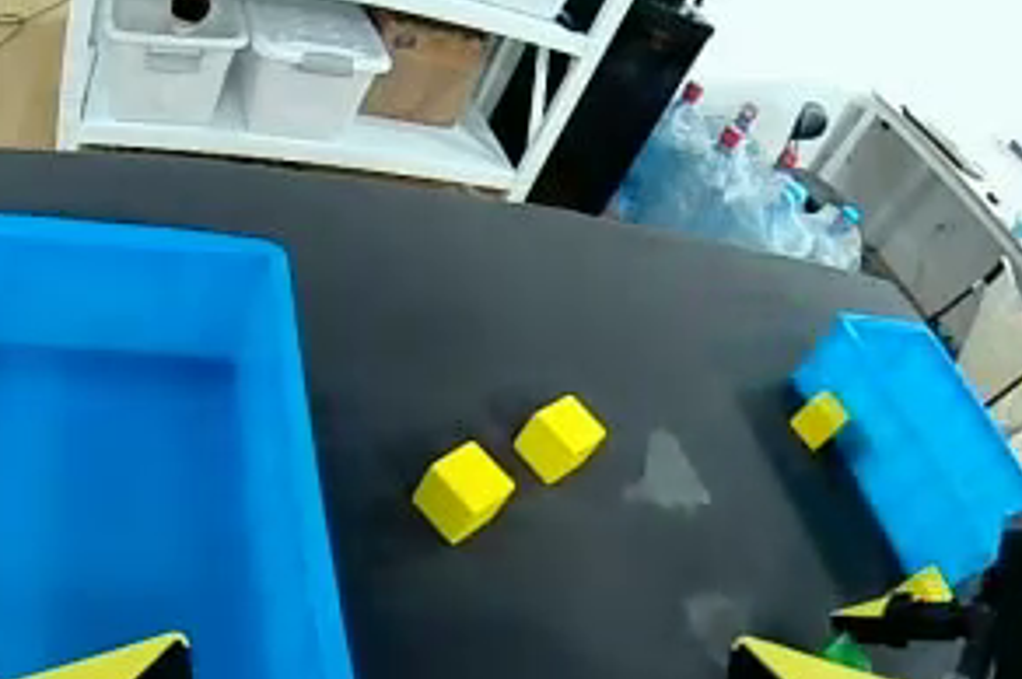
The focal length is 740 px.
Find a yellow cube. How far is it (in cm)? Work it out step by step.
Location: (467, 488)
Edge pixels: (431, 522), (493, 460)
Span in the image = sqrt((493 - 431)^2 + (522 - 460)^2) = 88 px
Actual span: about 4.0 cm
Depth = focal length * actual span / span in the image = 740 * 4.0 / 88 = 33.6 cm
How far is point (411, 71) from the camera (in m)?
1.675
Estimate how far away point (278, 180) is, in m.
0.473
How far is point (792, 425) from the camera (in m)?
0.520
